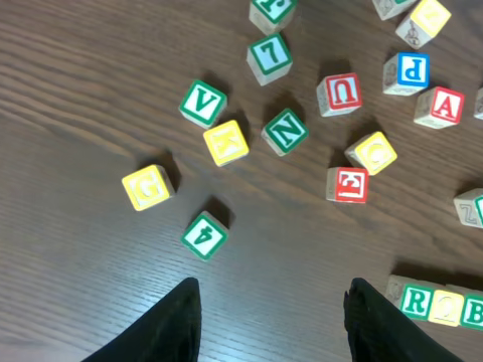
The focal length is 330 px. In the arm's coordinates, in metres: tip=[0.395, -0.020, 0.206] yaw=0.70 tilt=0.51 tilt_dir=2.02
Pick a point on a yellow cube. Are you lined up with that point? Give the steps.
Yellow cube: pixel (224, 137)
Going straight down, the gripper lands at: (238, 224)
Gap right in the picture ≈ -0.014 m
Gap up in the picture ≈ 0.077 m
Picture right, in the arm's axes = (cos(yaw), sin(yaw)) = (cos(0.70), sin(0.70)) = (0.765, 0.644)
Picture up, in the arm's axes = (-sin(yaw), cos(yaw)) = (-0.644, 0.765)
Move = gap right · picture right + gap up · picture up = -0.014 · (0.765, 0.644) + 0.077 · (-0.644, 0.765) = (-0.060, 0.050) m
Target = tip + move = (0.395, -0.020) + (-0.060, 0.050) = (0.335, 0.030) m
Distance to move = √((-0.060)² + 0.050²) = 0.078 m
Lined up (within 0.02 m)? 0.078 ≥ 0.02, so no
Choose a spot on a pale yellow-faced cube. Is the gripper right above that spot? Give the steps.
Pale yellow-faced cube: pixel (370, 154)
Going straight down, the gripper lands at: (238, 224)
Gap right in the picture ≈ 0.114 m
Gap up in the picture ≈ 0.065 m
Picture right, in the arm's axes = (cos(yaw), sin(yaw)) = (cos(0.70), sin(0.70)) = (0.765, 0.644)
Picture up, in the arm's axes = (-sin(yaw), cos(yaw)) = (-0.644, 0.765)
Move = gap right · picture right + gap up · picture up = 0.114 · (0.765, 0.644) + 0.065 · (-0.644, 0.765) = (0.045, 0.123) m
Target = tip + move = (0.395, -0.020) + (0.045, 0.123) = (0.440, 0.103) m
Distance to move = √(0.045² + 0.123²) = 0.131 m
Lined up (within 0.02 m)? 0.131 ≥ 0.02, so no
